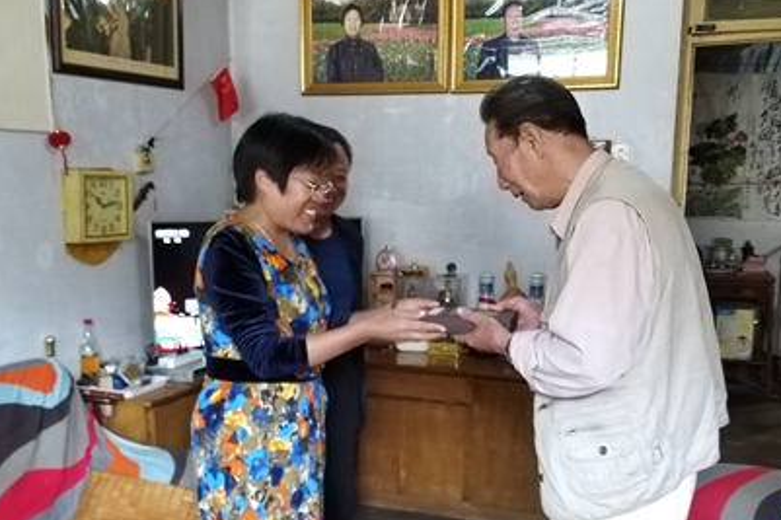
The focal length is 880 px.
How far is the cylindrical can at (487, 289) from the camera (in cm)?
401.6
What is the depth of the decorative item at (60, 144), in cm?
320.8
